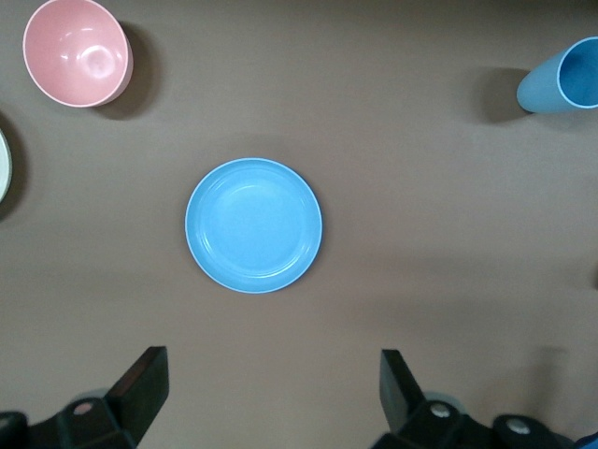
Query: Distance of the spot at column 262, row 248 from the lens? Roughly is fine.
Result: Approximately 55 centimetres
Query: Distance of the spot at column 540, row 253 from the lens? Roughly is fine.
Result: Approximately 55 centimetres
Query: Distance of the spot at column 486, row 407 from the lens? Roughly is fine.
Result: Approximately 59 centimetres
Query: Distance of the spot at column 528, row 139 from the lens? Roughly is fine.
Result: Approximately 52 centimetres
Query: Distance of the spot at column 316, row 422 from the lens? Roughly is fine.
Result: Approximately 59 centimetres
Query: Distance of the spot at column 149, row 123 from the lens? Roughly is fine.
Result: Approximately 53 centimetres
